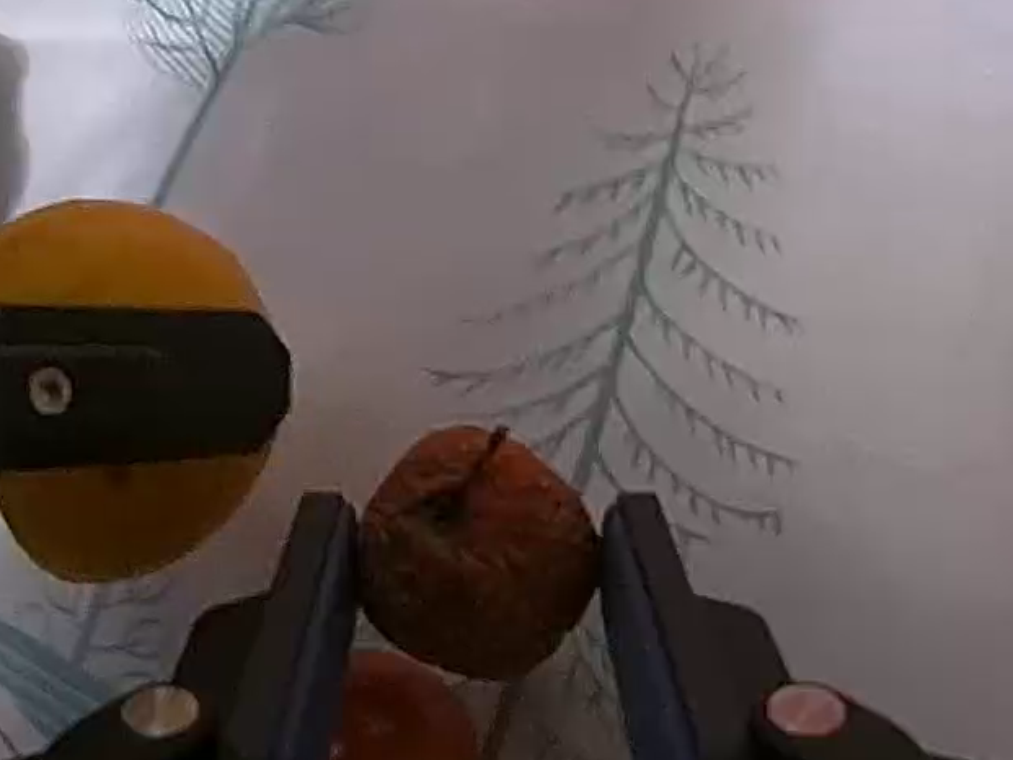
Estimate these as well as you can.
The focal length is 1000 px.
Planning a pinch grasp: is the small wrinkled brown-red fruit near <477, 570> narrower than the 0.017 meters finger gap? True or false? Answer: False.
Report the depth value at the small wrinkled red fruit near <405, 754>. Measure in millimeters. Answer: 120 millimeters.
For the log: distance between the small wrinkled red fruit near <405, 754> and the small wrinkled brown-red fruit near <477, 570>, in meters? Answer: 0.034 meters.
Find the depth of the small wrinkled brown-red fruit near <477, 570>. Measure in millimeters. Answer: 107 millimeters.
